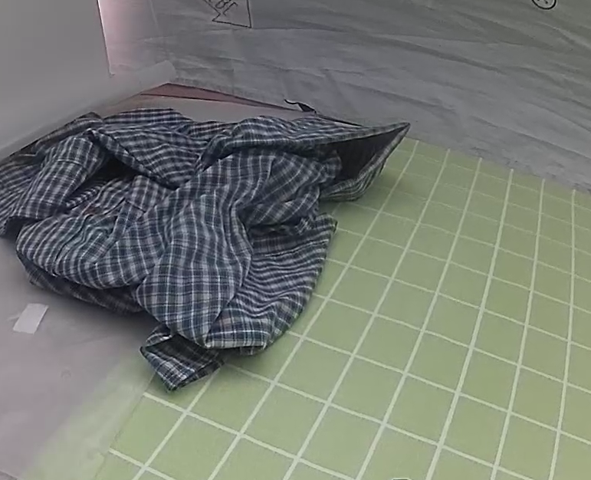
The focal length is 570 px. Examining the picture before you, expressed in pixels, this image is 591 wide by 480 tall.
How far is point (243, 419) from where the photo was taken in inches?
13.03

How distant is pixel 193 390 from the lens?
34.9cm

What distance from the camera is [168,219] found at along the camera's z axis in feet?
1.356

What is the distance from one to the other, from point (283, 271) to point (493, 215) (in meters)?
0.241

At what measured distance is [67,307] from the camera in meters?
0.406

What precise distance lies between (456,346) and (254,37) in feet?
1.620

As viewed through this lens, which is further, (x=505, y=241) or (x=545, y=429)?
(x=505, y=241)

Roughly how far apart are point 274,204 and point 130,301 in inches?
5.36

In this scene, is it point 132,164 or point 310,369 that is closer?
point 310,369

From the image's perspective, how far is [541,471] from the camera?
0.310 m

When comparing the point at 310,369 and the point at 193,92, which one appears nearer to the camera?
the point at 310,369

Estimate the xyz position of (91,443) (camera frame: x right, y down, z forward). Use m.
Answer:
(-0.120, 0.119, 0.307)

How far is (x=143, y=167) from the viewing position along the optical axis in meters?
0.499

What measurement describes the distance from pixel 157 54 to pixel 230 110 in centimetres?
14.8

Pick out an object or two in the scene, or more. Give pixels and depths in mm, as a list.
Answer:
- green grid mat [461,329]: 411 mm

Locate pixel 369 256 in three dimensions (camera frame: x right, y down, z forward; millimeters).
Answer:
(61, 13, 475)

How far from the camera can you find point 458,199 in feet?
1.858

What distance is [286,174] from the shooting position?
0.456 metres
